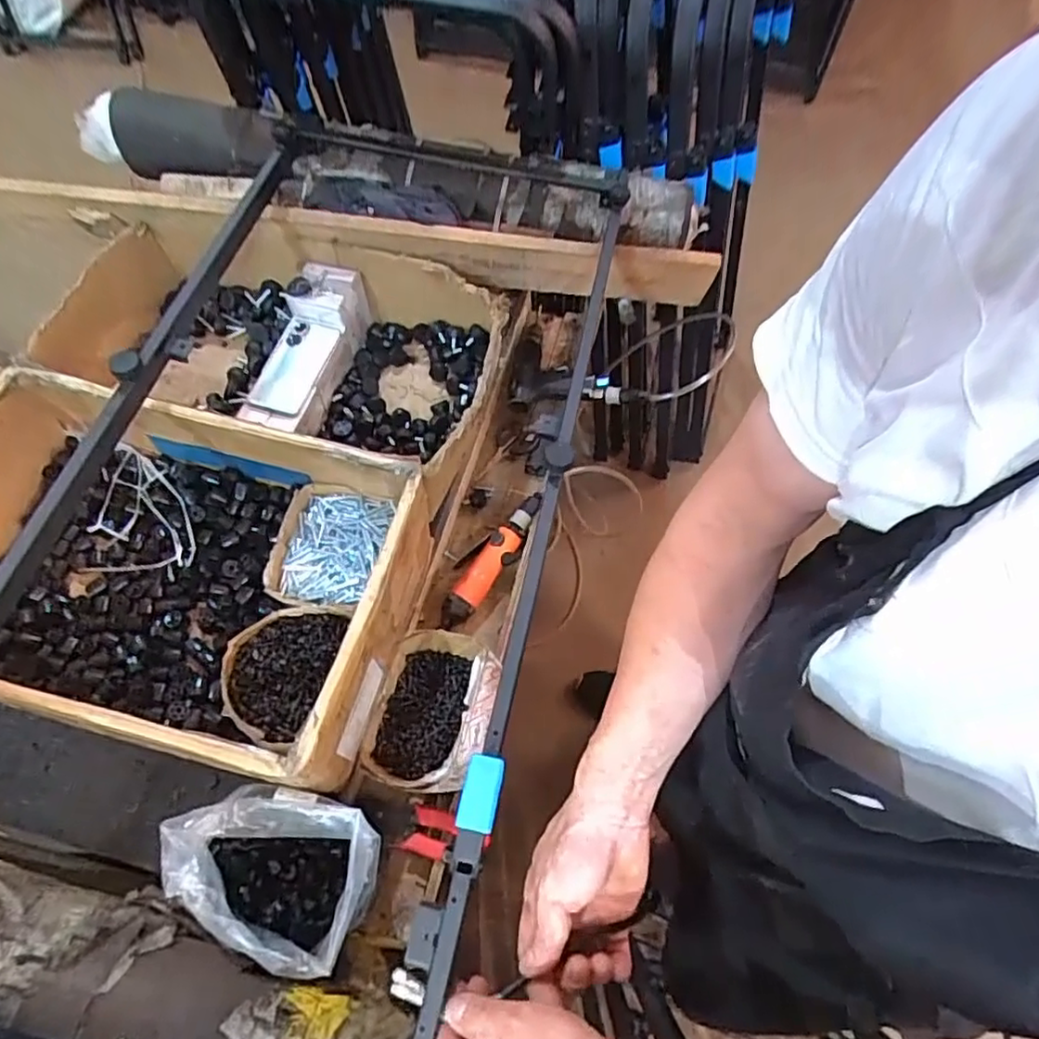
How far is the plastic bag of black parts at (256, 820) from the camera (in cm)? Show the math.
Edge pixels: (160, 876), (377, 876)
Physical size ≈ 21.2 cm
Size in the image = 377 − 160 = 217 px
Focal length ≈ 640 px
Distance from the camera = focal length × physical size ÷ size in the image = 640 × 21.2 ÷ 217 = 62.5 cm
